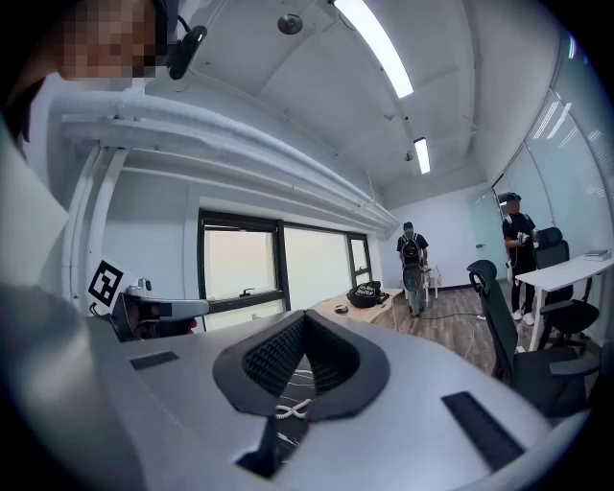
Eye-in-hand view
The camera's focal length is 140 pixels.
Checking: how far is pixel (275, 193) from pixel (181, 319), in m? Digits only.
1.50
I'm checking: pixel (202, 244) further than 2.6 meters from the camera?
No
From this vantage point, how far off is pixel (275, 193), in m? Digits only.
1.50
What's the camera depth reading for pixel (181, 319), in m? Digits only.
0.14
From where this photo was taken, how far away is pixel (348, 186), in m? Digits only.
1.58
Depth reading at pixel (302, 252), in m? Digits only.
2.09
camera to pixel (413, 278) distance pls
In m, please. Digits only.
2.19
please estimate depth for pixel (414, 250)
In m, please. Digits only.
2.26
